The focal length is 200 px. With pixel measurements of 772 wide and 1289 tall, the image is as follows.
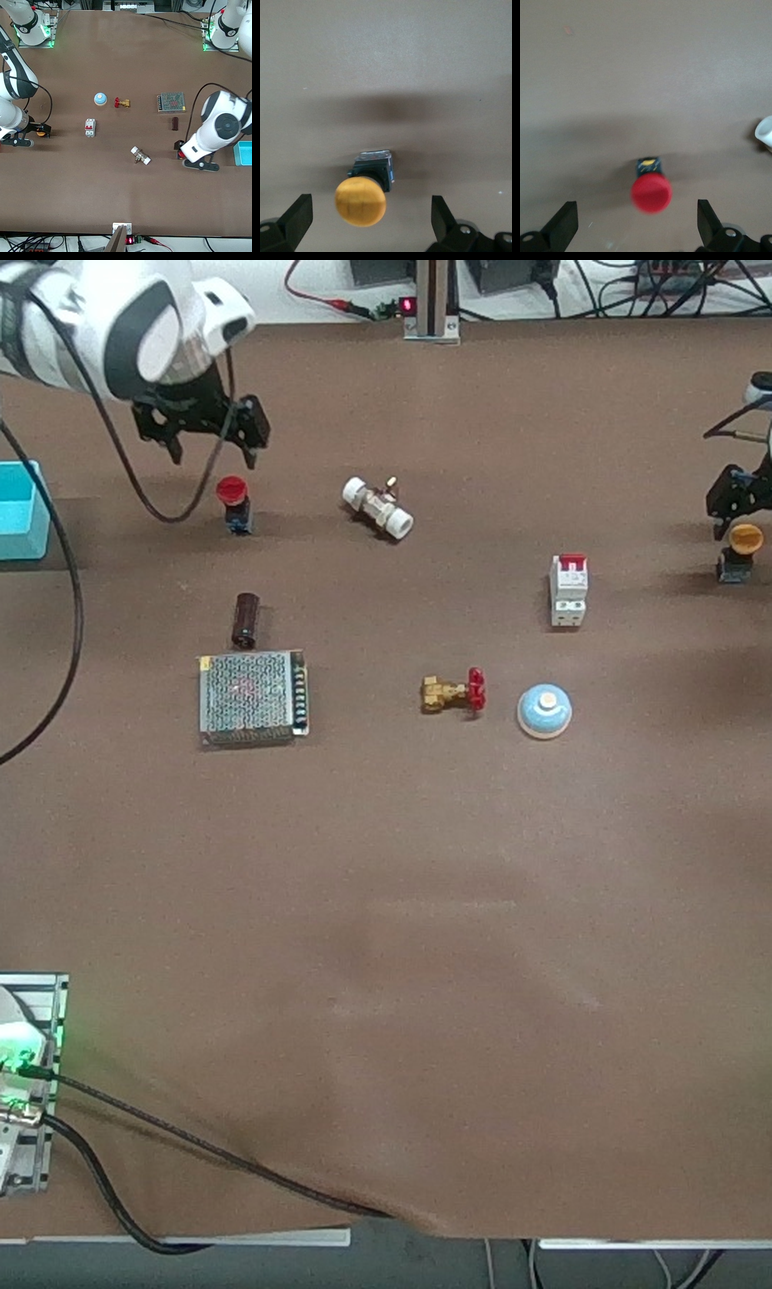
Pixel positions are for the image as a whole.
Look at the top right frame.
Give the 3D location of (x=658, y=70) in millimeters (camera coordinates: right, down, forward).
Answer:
(15, -69, 255)

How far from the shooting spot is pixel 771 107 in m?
0.263

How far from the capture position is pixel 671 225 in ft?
0.905

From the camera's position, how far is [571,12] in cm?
24.5

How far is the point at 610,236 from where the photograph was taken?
27.5cm

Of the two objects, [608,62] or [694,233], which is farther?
[694,233]

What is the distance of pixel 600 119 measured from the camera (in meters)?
0.259

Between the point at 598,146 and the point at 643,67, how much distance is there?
11.5 cm

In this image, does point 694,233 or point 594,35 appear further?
point 694,233

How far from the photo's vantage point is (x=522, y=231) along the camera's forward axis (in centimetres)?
27.1

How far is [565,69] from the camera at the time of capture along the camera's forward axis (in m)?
0.252

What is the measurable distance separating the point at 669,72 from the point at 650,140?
0.089m

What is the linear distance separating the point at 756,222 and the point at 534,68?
14.08 inches

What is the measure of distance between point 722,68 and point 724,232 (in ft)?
0.682

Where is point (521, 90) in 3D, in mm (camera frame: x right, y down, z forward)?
(-153, -43, 253)

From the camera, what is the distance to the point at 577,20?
246mm
